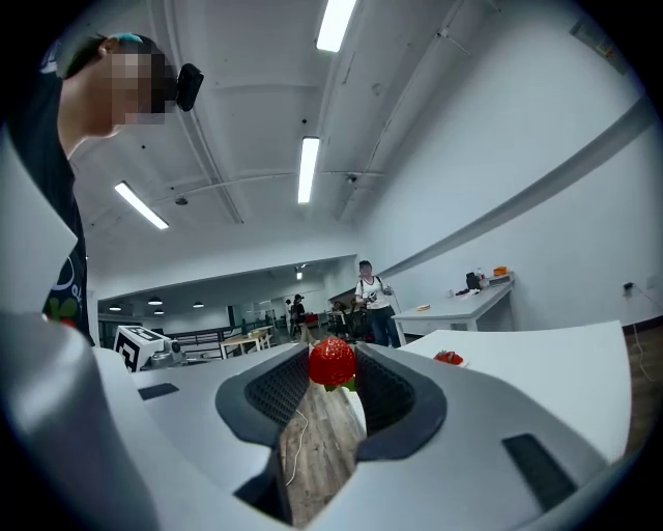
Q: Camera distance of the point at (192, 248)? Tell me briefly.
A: The point at (192, 248) is at a depth of 289 centimetres.
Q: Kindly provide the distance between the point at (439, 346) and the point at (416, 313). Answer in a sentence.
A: Measured point to point, the point at (439, 346) and the point at (416, 313) are 101 centimetres apart.
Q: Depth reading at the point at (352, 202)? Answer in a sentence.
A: The distance between the lens and the point at (352, 202) is 343 centimetres.
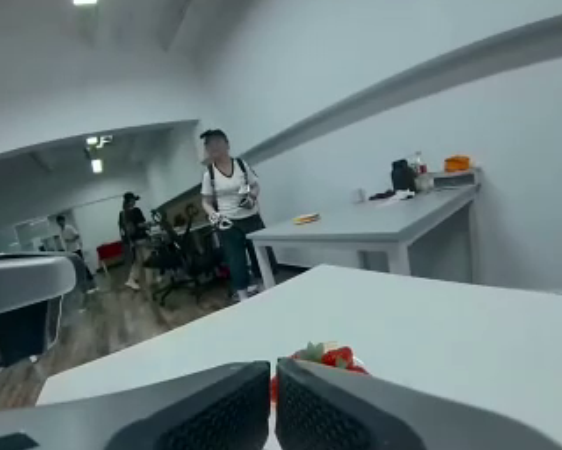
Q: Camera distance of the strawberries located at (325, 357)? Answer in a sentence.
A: The strawberries located at (325, 357) are at a depth of 25 centimetres.
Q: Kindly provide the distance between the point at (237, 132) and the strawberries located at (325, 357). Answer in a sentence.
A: Measured point to point, the point at (237, 132) and the strawberries located at (325, 357) are 293 centimetres apart.
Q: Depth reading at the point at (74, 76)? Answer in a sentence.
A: The distance between the lens and the point at (74, 76) is 226 centimetres.
